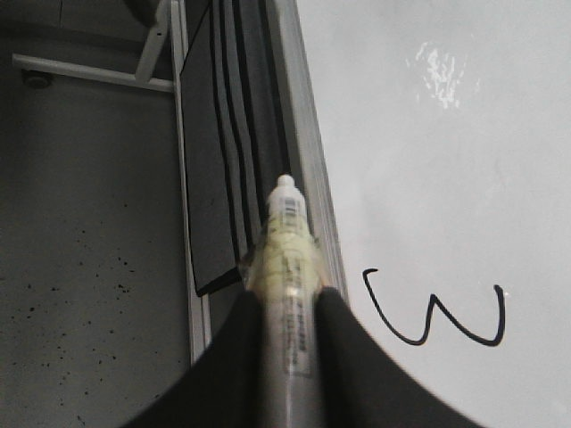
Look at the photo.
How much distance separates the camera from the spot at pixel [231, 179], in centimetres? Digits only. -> 53.9
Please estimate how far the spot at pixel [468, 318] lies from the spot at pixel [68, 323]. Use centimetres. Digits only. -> 92.6
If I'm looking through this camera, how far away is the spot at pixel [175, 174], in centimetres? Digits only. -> 119.8
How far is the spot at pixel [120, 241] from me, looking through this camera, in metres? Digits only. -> 1.073
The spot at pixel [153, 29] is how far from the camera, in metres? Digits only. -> 0.977
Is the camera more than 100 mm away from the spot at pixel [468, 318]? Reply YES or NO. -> YES
